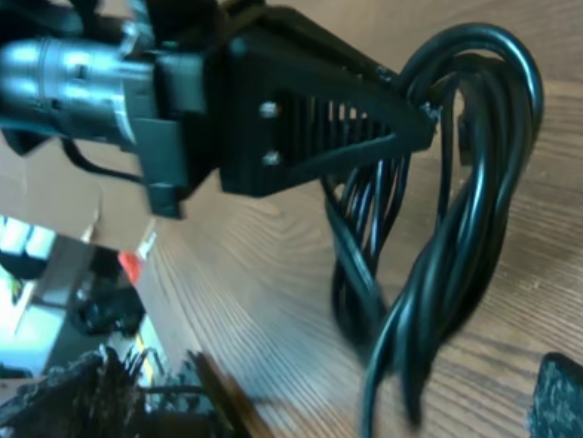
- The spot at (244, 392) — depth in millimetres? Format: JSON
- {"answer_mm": 508}
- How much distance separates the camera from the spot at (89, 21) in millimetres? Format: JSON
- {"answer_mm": 204}
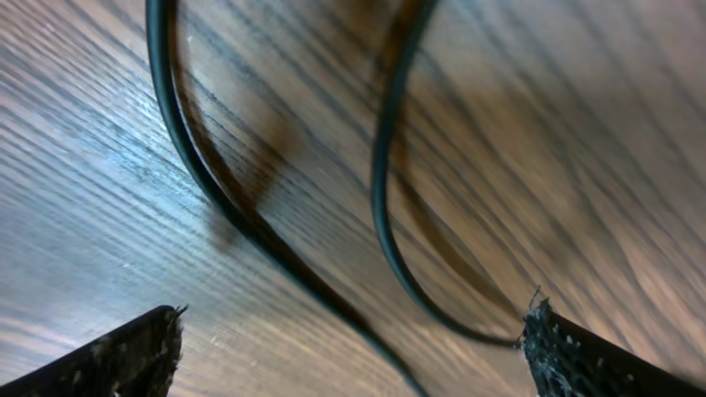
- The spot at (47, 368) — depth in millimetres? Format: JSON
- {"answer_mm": 61}
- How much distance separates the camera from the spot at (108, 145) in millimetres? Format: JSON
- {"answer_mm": 90}
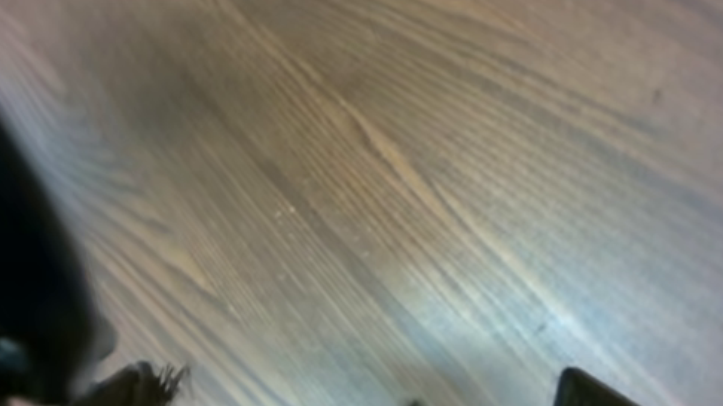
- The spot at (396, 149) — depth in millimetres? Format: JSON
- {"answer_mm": 341}
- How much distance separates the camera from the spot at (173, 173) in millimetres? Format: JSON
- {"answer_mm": 385}
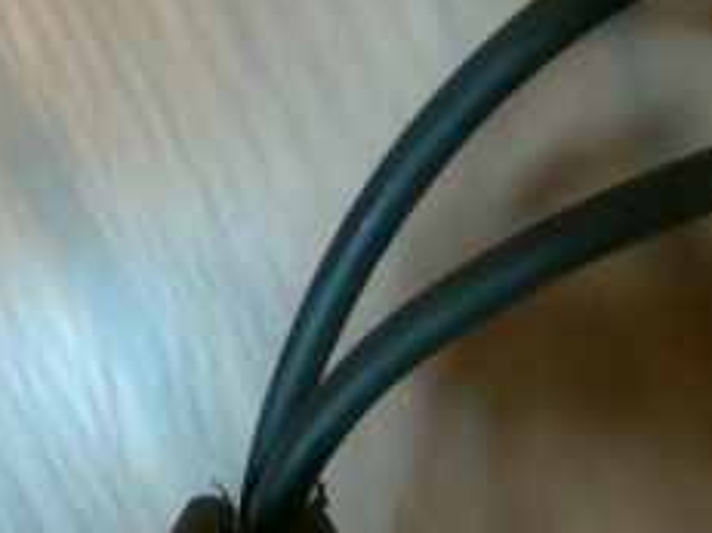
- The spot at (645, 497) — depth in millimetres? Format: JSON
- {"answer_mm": 111}
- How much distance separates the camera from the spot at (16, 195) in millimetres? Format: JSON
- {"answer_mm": 121}
